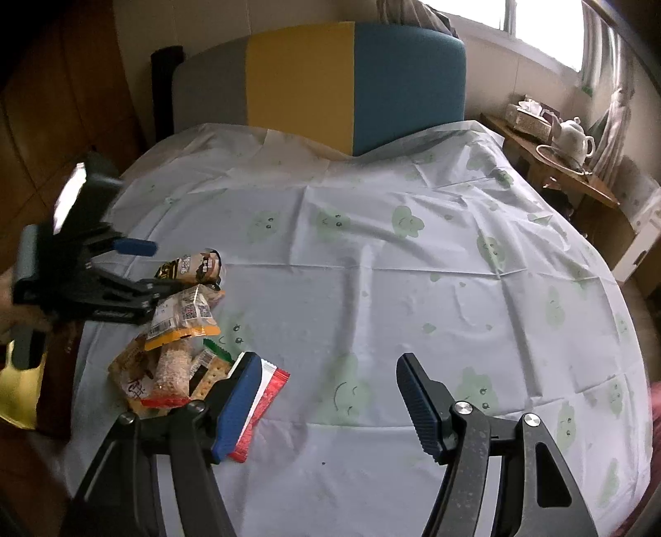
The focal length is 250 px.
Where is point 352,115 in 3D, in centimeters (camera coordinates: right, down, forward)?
(7.9, -56.5, 69.1)

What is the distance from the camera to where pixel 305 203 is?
1.160 ft

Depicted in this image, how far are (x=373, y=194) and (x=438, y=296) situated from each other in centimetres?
19.4

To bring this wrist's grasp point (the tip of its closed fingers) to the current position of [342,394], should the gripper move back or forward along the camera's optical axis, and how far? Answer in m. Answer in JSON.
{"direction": "forward", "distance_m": 0.072}

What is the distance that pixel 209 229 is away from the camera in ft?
1.095

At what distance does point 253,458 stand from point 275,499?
0.131 ft

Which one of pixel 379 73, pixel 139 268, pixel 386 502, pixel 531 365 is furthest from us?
pixel 379 73

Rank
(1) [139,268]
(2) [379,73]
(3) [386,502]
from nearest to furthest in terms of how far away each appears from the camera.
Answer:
(3) [386,502] → (1) [139,268] → (2) [379,73]

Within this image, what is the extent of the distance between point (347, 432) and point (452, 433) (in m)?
0.141

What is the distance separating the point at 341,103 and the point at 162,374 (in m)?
0.857

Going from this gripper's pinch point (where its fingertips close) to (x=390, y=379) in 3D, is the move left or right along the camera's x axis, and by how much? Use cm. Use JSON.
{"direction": "right", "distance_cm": 5.3}

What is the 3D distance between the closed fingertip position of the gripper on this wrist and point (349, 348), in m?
0.101

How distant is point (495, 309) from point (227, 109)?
100.9cm

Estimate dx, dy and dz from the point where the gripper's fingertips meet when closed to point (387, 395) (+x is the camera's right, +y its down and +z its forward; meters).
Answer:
(0.049, 0.055, 0.070)

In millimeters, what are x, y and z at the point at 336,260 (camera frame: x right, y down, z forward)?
(9, -32, 290)

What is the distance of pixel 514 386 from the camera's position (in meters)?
0.187

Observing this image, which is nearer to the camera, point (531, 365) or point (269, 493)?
point (269, 493)

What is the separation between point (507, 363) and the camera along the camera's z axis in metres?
0.202

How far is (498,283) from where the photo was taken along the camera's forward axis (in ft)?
0.851

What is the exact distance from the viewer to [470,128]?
0.614 metres

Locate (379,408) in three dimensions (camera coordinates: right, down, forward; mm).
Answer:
(43, 100, 192)

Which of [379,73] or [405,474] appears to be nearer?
[405,474]

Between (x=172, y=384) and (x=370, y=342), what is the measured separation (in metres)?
0.175

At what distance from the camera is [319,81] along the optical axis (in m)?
0.621

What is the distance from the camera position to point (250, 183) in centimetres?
53.5

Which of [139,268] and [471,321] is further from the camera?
[139,268]

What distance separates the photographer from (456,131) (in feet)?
2.054
